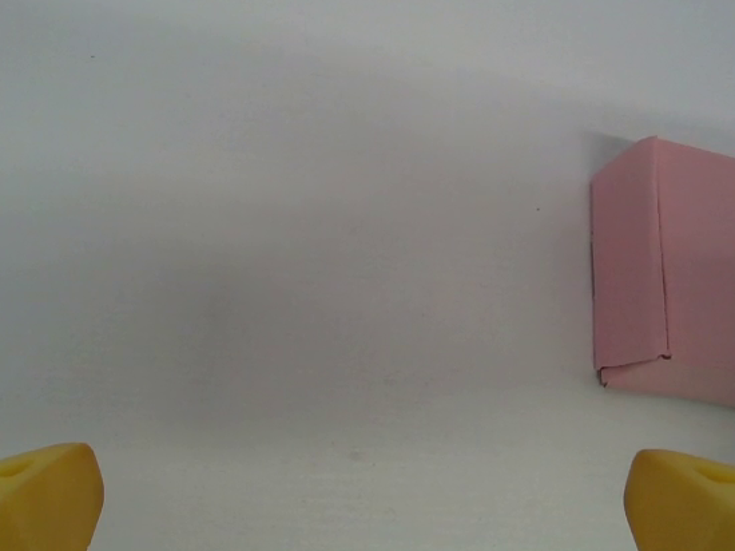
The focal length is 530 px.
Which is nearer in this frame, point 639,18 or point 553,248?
point 553,248

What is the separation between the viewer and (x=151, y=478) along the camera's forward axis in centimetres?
18.4

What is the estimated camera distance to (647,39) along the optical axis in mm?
306

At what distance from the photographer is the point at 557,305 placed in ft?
0.806

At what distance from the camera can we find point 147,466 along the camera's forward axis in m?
0.186

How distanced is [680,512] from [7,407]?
20.4cm

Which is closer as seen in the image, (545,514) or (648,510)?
(648,510)

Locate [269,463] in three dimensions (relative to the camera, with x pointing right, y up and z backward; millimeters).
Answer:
(-37, -70, -195)

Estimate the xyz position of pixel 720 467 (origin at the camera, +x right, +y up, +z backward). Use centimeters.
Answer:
(5.6, -3.0, -8.2)

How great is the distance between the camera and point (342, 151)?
0.241m

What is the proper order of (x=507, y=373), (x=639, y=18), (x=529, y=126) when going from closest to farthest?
1. (x=507, y=373)
2. (x=529, y=126)
3. (x=639, y=18)

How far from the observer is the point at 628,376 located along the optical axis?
224 millimetres

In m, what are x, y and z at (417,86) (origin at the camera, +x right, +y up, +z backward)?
(0.025, 0.094, -0.260)

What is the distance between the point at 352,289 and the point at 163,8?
15.6cm

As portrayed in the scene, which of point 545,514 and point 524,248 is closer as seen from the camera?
point 545,514

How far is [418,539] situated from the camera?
19.8 cm

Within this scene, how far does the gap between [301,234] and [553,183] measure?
0.430 ft

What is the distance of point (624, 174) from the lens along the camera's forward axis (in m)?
0.243

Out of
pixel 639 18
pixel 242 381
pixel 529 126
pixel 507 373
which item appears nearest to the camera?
pixel 242 381

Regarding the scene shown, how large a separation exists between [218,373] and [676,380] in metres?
0.190

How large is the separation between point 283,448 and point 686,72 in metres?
0.305

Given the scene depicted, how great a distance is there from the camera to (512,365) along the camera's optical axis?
232 mm

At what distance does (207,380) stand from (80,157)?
0.106 metres
